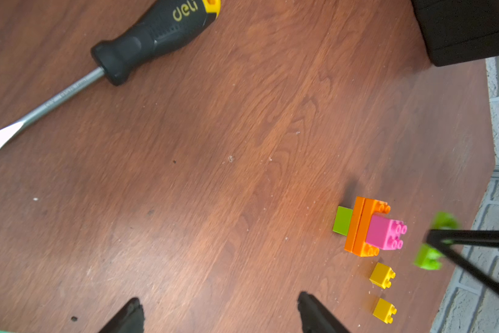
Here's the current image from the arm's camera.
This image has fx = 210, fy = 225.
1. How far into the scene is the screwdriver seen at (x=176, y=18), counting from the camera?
123 millimeters
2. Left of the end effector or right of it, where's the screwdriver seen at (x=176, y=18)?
left
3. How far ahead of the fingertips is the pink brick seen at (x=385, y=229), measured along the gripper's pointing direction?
121 millimeters
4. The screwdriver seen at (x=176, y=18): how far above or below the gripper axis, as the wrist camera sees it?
116 millimeters up
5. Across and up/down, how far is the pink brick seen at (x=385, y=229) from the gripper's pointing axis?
181 millimeters to the right and 58 millimeters down
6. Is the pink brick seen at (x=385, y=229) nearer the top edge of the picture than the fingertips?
yes
